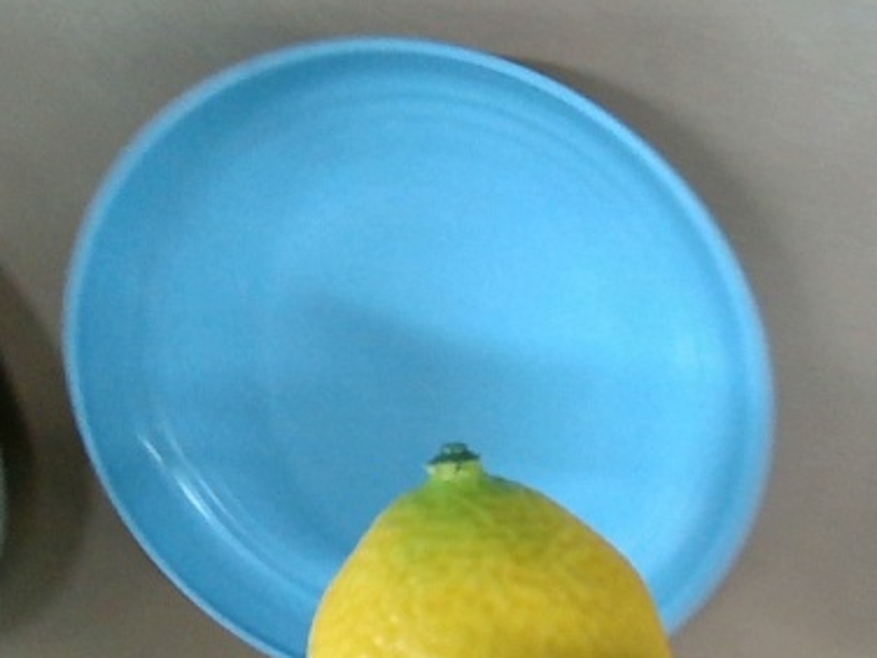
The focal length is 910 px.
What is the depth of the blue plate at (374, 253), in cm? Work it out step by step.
Real span ≈ 19.8 cm
Opposite edges: (68, 378), (755, 310)
Span in pixels = √((755 − 68)² + (378 − 310)²) = 690 px
Distance from the camera = focal length × real span ÷ span in pixels = 910 × 19.8 ÷ 690 = 26.1 cm
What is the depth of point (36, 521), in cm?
32.1
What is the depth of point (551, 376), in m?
0.27
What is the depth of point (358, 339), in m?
0.27
